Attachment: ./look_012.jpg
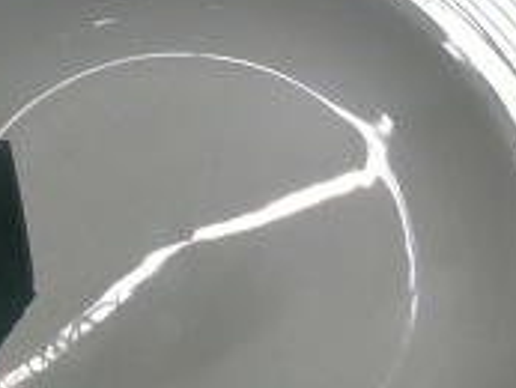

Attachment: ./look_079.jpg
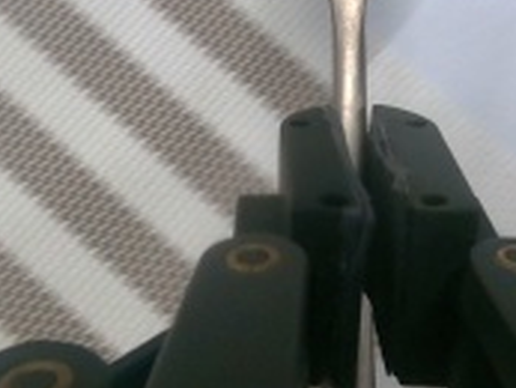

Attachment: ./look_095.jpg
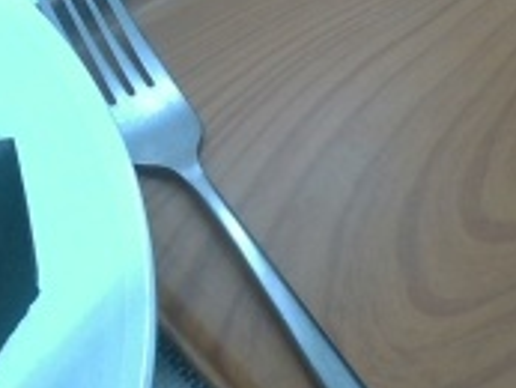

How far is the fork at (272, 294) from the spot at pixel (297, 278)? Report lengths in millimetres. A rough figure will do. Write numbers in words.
nine millimetres
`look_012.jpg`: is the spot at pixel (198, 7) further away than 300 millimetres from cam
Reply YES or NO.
NO
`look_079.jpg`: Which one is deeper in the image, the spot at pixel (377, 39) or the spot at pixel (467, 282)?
the spot at pixel (377, 39)
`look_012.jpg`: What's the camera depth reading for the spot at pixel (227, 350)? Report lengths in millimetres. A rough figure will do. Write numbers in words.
one hundred forty-eight millimetres
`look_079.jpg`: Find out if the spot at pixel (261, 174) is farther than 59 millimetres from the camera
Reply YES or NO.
YES
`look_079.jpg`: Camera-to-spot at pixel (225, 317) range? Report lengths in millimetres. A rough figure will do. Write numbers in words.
sixty-eight millimetres
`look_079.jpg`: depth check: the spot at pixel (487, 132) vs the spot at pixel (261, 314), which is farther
the spot at pixel (487, 132)
